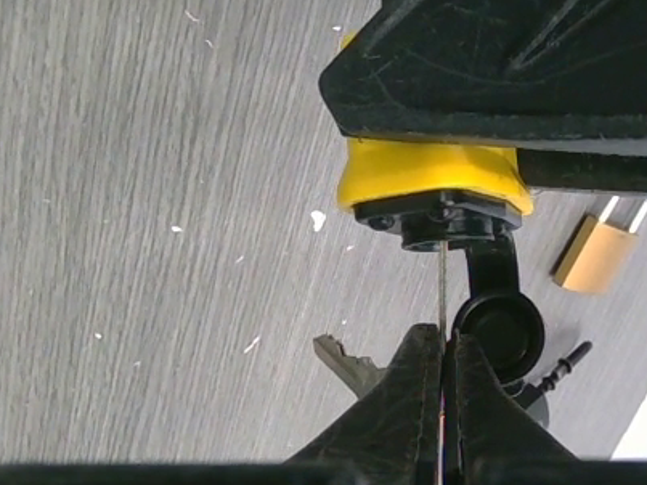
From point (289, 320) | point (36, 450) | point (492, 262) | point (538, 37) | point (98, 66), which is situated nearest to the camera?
point (538, 37)

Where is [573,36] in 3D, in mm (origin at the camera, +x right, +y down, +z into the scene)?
(38, -31, 100)

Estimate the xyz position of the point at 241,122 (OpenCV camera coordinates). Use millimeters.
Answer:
(-28, -43, 263)

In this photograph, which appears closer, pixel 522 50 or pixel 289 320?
pixel 522 50

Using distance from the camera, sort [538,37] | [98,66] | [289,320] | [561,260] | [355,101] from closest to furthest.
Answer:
[538,37]
[355,101]
[98,66]
[289,320]
[561,260]

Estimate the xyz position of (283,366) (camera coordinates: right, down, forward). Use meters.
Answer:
(-0.018, 0.060, 0.345)

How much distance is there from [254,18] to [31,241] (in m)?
0.103

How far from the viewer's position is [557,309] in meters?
0.479

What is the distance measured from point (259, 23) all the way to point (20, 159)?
87mm

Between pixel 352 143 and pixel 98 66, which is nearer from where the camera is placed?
pixel 352 143

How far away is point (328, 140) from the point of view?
289mm

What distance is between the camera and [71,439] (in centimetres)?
29.7

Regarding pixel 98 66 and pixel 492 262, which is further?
pixel 98 66

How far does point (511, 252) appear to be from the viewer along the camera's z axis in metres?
0.156

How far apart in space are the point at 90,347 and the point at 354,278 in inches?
4.75

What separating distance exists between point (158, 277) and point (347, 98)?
0.172 metres

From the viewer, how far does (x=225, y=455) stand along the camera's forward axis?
1.167 ft

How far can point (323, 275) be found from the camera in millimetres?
327

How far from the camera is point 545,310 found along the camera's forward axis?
470 millimetres

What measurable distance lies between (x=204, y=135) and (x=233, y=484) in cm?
23.3

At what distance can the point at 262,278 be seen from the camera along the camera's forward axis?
30.9cm

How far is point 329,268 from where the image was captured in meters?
0.328

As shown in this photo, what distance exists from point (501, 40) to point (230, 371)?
246 mm
